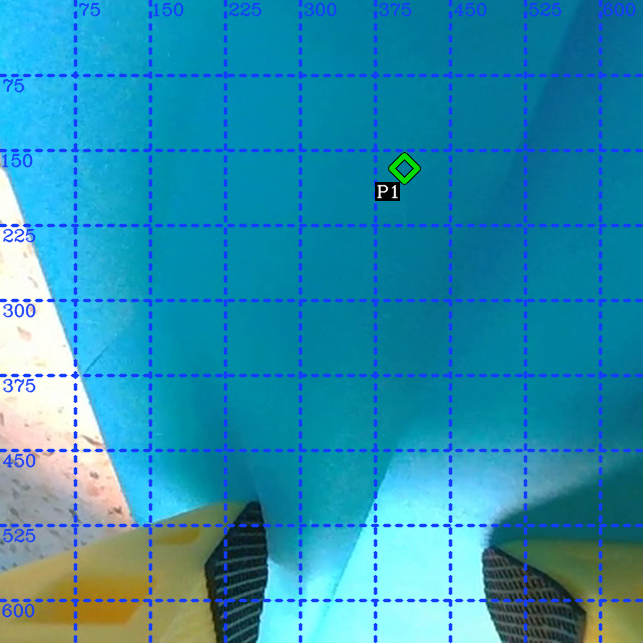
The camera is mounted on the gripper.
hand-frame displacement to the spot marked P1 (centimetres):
0 right, 5 up and 1 back
